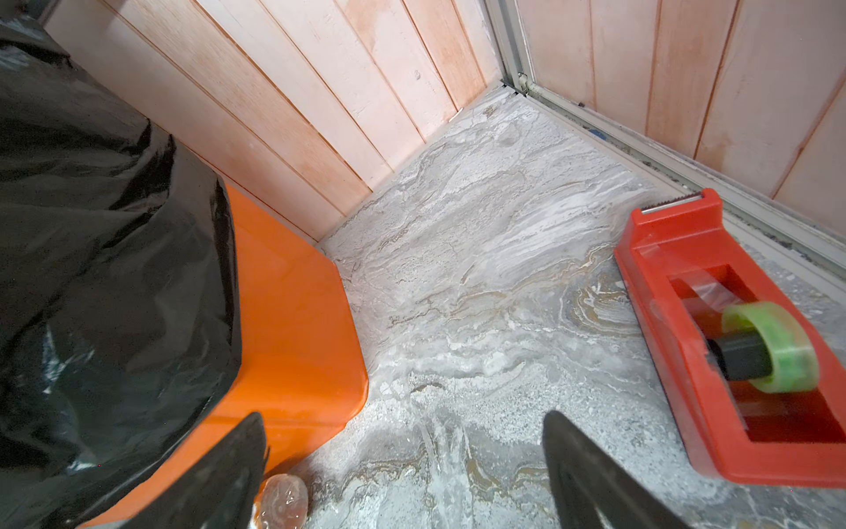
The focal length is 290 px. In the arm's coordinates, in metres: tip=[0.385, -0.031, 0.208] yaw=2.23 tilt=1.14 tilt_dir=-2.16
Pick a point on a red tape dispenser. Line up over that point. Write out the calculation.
Red tape dispenser: at (750, 371)
Going straight down, the gripper lands at: (537, 447)
Error right in the picture ≈ 0.120 m
Error up in the picture ≈ 0.026 m
Picture right, in the arm's axes = (cos(yaw), sin(yaw)) = (cos(2.23), sin(2.23)) = (-0.612, 0.790)
Picture up, in the arm's axes = (-sin(yaw), cos(yaw)) = (-0.790, -0.612)
Move = error right × picture right + error up × picture up = 0.120 × (-0.612, 0.790) + 0.026 × (-0.790, -0.612) = (-0.094, 0.079) m
New position = tip + move = (0.385, -0.031) + (-0.094, 0.079) = (0.291, 0.048) m
Distance to move = √((-0.094)² + 0.079²) = 0.123 m
Lined up before moving (within 0.02 m)? 0.123 ≥ 0.02, so no
